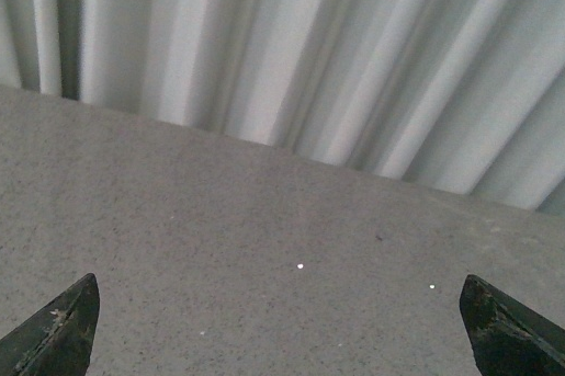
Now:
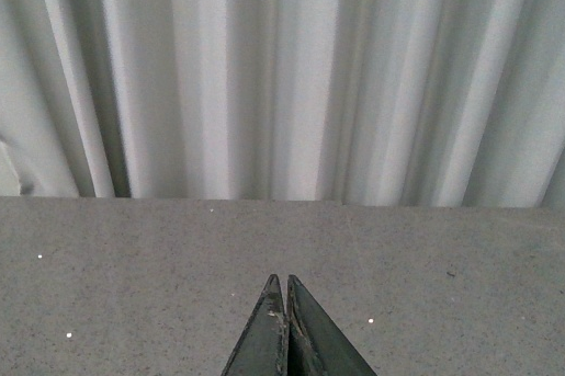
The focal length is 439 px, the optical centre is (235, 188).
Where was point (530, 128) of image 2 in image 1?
[478, 121]
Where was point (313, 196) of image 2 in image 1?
[266, 141]
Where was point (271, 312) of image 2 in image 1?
on the gripper
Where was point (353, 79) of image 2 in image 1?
[333, 32]
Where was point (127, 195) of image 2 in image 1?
[76, 98]
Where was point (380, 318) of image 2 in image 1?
[308, 265]
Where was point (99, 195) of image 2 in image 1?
[44, 91]
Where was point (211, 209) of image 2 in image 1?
[162, 131]
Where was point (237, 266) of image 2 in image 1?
[180, 192]
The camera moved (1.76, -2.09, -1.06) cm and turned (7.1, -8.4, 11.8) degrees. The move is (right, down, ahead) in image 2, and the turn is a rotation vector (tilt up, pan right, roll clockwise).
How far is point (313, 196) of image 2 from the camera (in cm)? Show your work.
In image 1: (266, 141)
Lens distortion: small
With the camera's turn undone = (266, 141) rotated by (-7.1, 8.4, -11.8) degrees = (326, 183)
Shift in x = 326 - 313 = 13 px
Pixels from centre = 326 - 235 = 91 px
Depth = (focal length · move right - pixels from centre · move ahead) / shift = (439 · 1.76 - 91 · (-1.06)) / 13 = (772.64 - (-96.46)) / 13 = 869.1 / 13 = 66.9 cm
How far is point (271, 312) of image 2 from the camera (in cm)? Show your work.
In image 1: it moves with the camera, so can't triangulate
Depth ≈ 8.3 cm
